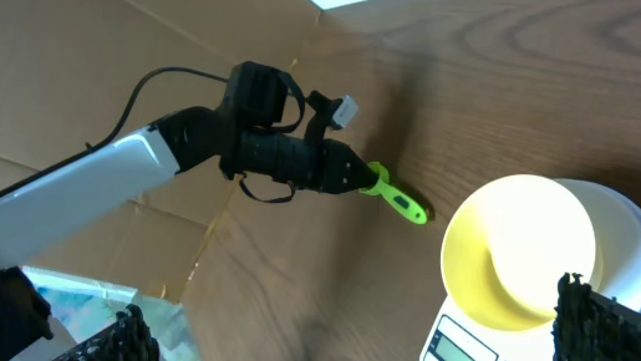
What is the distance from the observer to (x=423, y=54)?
0.605 meters

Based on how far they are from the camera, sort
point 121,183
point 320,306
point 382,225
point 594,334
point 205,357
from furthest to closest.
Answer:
point 205,357 → point 320,306 → point 382,225 → point 121,183 → point 594,334

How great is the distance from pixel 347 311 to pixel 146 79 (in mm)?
650

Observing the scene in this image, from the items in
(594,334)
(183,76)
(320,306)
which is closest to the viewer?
(594,334)

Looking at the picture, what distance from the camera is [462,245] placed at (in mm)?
341

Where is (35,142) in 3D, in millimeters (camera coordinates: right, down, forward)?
(-567, -75, 828)

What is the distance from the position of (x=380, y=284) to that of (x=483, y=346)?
0.171m

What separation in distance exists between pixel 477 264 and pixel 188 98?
769mm

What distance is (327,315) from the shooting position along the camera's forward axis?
0.553 meters

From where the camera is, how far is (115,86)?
857mm

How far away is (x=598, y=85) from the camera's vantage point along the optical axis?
368 mm

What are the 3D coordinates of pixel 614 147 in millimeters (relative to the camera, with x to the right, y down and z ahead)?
(254, -29, 335)

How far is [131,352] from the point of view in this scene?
9.0 cm

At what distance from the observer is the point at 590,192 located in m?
0.301

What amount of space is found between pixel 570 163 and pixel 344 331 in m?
0.329

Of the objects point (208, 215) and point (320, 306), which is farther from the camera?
point (208, 215)

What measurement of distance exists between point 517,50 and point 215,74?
66.8cm

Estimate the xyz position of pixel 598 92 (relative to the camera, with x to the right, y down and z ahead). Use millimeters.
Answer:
(260, -82, 365)

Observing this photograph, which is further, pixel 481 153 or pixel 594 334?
pixel 481 153

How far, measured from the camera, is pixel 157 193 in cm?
95.1

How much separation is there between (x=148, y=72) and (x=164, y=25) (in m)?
0.104

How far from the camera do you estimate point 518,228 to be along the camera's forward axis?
1.080 feet

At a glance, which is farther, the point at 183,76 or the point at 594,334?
the point at 183,76
